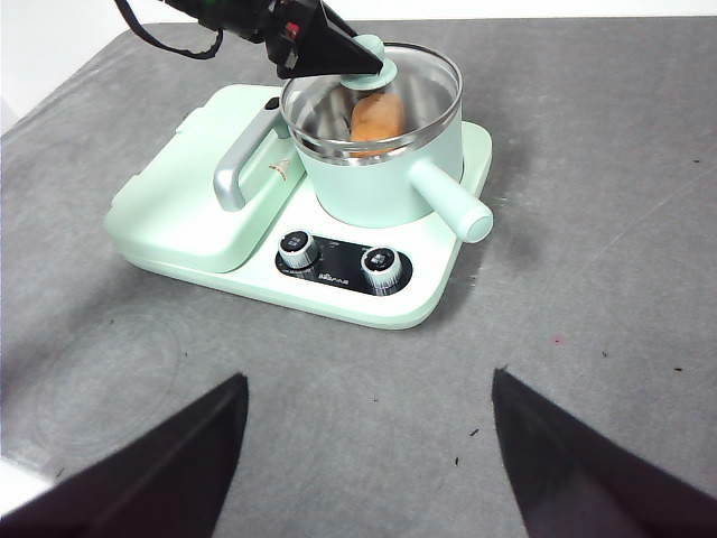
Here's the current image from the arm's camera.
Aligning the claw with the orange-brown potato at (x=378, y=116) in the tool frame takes 0.4 inches right and 1.4 inches up.
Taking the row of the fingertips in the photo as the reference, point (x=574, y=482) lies below it.
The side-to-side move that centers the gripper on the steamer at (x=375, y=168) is 0.3 inches right.
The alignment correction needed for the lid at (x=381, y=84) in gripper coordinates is 0.5 inches right and 2.4 inches up.
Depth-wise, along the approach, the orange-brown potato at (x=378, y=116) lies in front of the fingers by 14.0 inches.
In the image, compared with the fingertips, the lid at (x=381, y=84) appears higher.
